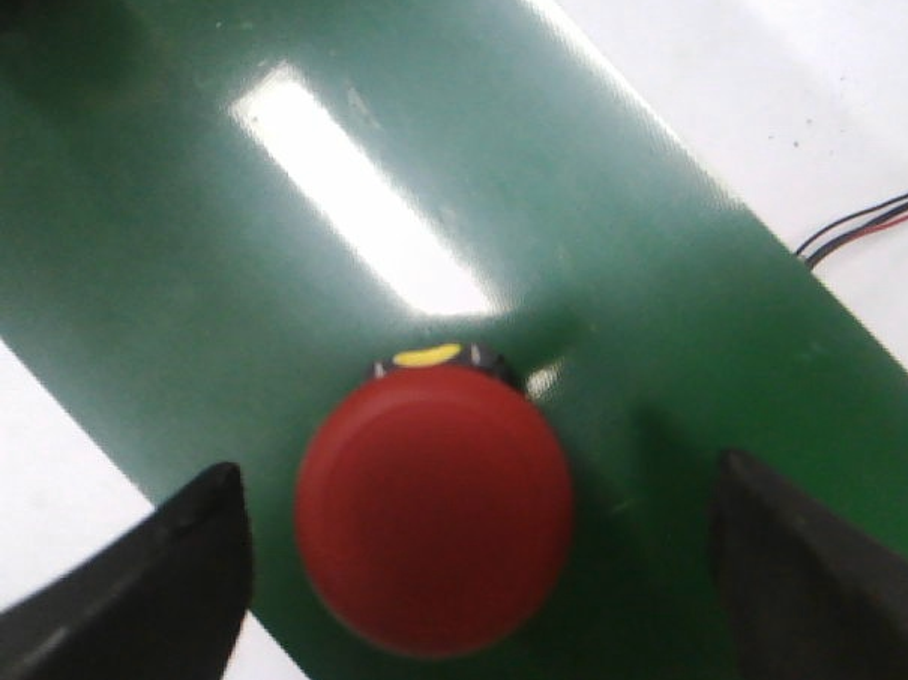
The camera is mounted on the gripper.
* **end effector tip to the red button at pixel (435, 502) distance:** 0.009 m.
